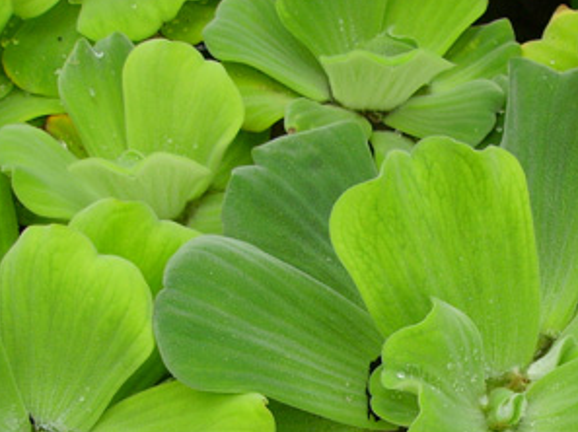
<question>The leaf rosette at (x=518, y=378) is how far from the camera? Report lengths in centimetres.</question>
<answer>33.6 centimetres.</answer>
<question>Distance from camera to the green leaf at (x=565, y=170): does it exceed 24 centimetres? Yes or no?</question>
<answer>Yes.</answer>
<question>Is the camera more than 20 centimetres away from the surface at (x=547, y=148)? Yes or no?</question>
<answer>Yes.</answer>
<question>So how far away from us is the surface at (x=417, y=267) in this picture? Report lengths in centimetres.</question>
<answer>32.4 centimetres.</answer>
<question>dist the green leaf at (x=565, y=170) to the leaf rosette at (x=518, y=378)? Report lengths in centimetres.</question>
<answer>5.4 centimetres.</answer>
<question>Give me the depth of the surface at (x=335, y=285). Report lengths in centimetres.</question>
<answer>34.1 centimetres.</answer>
